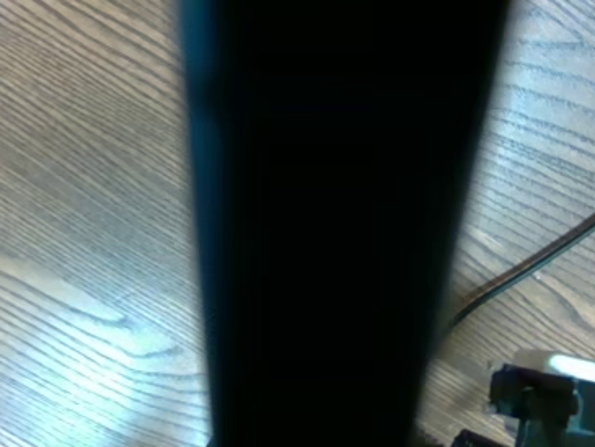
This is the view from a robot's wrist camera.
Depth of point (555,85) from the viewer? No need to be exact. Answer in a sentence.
Looking through the camera, point (555,85) is about 0.31 meters away.
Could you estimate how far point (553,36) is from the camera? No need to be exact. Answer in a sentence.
From the look of it, point (553,36) is 0.31 meters from the camera.
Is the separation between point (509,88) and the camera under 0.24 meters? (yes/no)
No.
